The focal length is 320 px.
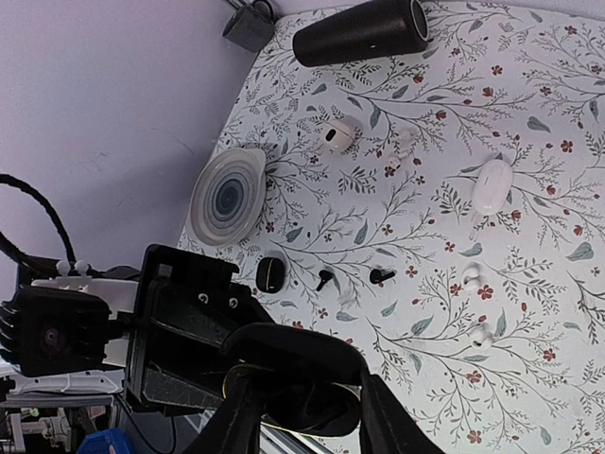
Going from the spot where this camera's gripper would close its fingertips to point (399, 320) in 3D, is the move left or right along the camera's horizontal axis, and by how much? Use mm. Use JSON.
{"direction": "right", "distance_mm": 113}

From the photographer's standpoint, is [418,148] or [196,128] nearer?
[418,148]

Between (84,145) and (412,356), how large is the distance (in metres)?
0.65

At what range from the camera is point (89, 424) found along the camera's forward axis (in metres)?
0.83

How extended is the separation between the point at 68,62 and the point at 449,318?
0.72 metres

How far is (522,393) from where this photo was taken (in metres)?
0.26

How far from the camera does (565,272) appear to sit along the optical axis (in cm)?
26.3

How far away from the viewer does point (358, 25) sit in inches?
15.67

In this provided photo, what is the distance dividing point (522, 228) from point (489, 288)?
3.05 inches

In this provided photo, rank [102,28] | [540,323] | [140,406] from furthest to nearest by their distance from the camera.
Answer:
[102,28], [540,323], [140,406]

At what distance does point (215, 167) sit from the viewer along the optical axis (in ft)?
1.99

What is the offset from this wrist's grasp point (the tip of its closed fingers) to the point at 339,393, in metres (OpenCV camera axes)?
(0.011, 0.006, 0.007)

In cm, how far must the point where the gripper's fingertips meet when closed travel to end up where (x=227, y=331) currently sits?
5.4

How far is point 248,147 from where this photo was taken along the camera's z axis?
586 mm

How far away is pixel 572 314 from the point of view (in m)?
0.25

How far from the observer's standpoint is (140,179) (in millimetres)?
616

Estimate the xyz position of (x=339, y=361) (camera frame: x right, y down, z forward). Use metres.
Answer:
(0.012, 0.044, 0.098)

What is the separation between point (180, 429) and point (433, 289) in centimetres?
55.9

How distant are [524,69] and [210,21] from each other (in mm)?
626

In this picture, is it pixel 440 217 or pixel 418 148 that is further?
pixel 418 148

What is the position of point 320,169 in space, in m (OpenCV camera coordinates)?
(0.026, -0.083, 0.479)

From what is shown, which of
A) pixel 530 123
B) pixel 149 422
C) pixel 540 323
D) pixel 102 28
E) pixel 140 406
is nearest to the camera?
pixel 140 406

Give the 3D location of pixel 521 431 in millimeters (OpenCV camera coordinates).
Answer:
(237, 225, 245)

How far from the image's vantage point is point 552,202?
0.937ft

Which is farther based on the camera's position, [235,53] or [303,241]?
[235,53]

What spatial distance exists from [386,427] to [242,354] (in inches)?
2.26

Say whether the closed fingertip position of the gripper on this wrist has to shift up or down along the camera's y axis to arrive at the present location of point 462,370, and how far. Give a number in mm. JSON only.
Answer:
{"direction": "down", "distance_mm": 109}
